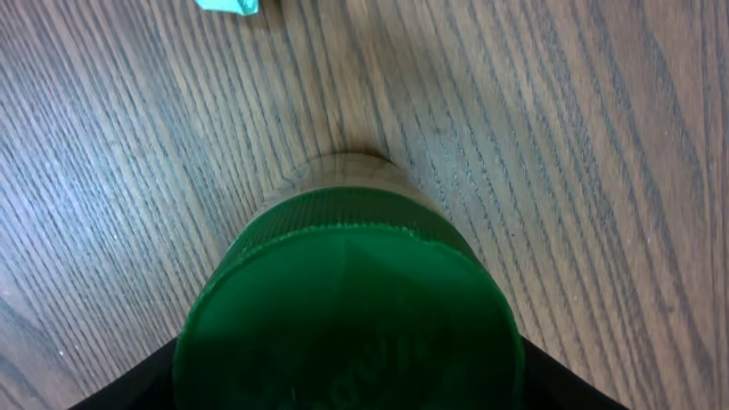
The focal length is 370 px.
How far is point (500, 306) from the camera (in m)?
0.066
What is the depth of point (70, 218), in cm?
14.3
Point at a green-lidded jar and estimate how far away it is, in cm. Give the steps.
Pixel: (350, 318)
Endpoints: (209, 281), (492, 281)
Size in the image = 492 - 209 = 283 px
True size: about 4.9 cm
Distance = focal length * true size / size in the image = 370 * 4.9 / 283 = 6.4 cm
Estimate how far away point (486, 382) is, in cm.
6.8
